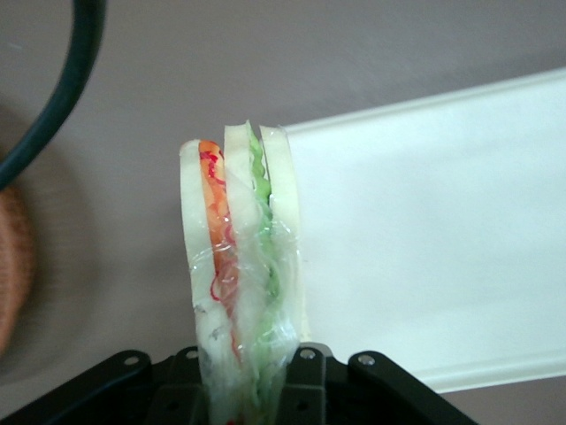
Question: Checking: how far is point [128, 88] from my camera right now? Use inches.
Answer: 12.0 inches.

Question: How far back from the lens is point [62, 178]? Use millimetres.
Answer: 317 millimetres.

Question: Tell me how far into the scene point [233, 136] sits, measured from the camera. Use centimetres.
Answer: 13.8 centimetres.

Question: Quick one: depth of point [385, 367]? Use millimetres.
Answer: 107 millimetres.

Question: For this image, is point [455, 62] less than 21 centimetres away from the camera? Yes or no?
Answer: No.

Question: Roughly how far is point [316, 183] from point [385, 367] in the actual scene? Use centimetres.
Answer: 21.2 centimetres.

